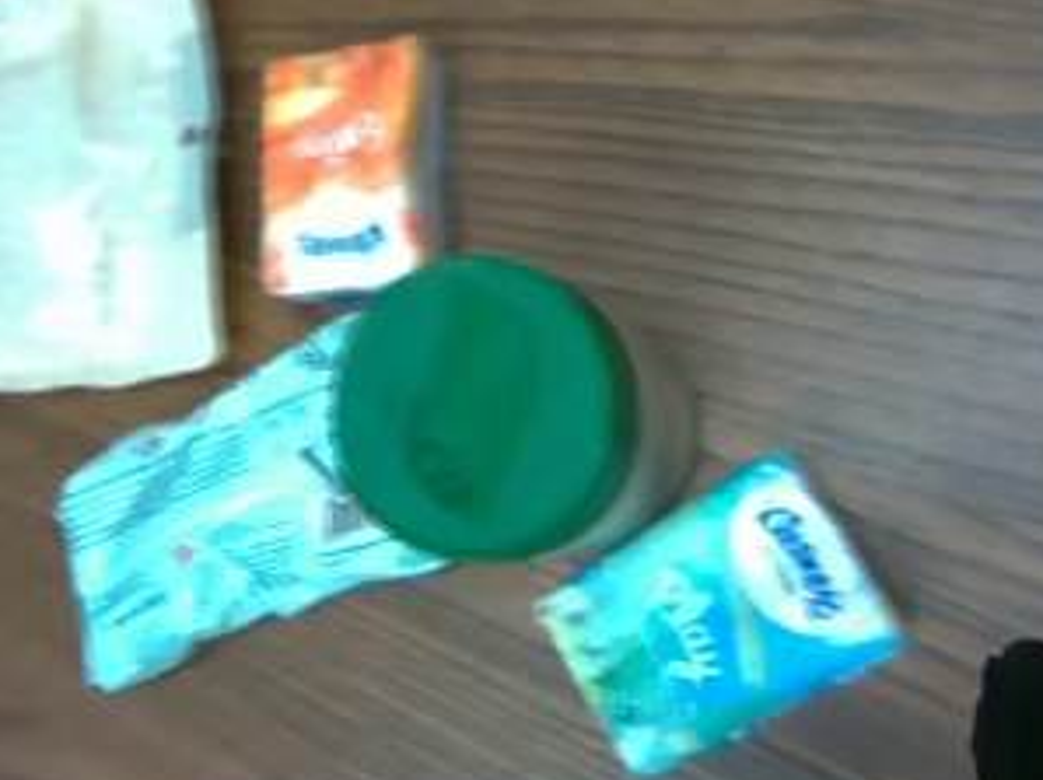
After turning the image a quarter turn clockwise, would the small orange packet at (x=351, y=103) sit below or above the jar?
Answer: Above.
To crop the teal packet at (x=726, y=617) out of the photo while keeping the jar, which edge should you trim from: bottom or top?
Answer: Bottom.
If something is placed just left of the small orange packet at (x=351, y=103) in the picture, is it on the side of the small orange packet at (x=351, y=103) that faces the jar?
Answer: No.
